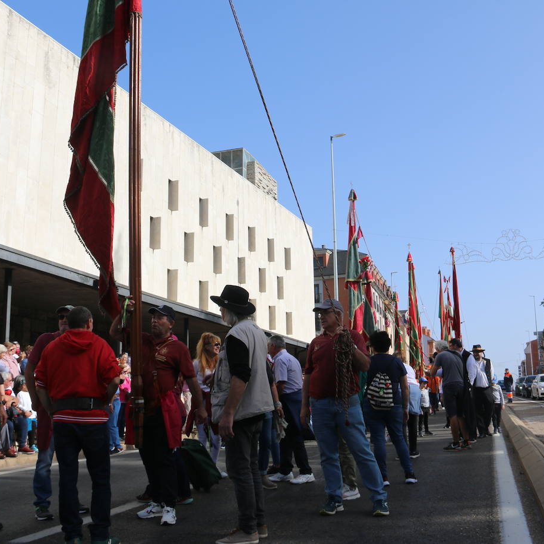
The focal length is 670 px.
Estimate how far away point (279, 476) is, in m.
8.438
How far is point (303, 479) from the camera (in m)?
8.102
